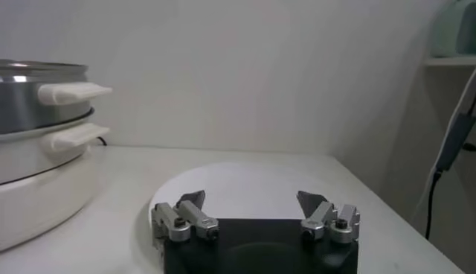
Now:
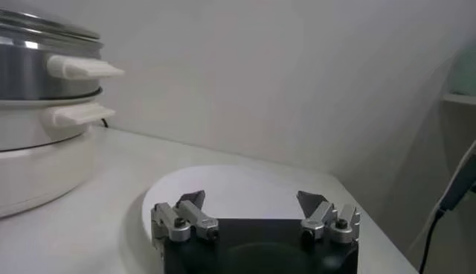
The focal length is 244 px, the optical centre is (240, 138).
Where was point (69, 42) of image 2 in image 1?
[54, 70]
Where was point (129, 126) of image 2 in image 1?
[127, 140]
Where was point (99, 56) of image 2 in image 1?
[85, 79]
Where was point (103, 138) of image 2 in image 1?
[102, 156]
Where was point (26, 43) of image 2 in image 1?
[15, 78]
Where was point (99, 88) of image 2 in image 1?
[91, 108]
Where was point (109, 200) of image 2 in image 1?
[118, 213]
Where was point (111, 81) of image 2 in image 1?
[102, 99]
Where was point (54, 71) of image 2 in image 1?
[45, 100]
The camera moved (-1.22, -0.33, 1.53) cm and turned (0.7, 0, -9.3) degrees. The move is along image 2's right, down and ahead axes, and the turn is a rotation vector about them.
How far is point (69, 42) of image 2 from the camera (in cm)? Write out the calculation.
Same point in image 1: (54, 70)
Lens distortion: small
With the camera's turn undone = (54, 70) rotated by (-0.7, 0, 9.3) degrees = (68, 44)
Shift in y = 44 - 42 = 2 px, too small to triangulate
Estimated depth ≈ 30.3 cm
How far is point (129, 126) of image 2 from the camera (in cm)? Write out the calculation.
Same point in image 1: (127, 140)
Lens distortion: small
With the camera's turn undone = (127, 140) rotated by (-0.7, 0, 9.3) degrees = (128, 125)
Shift in x = 128 - 129 = -1 px, too small to triangulate
Estimated depth ≈ 66.0 cm
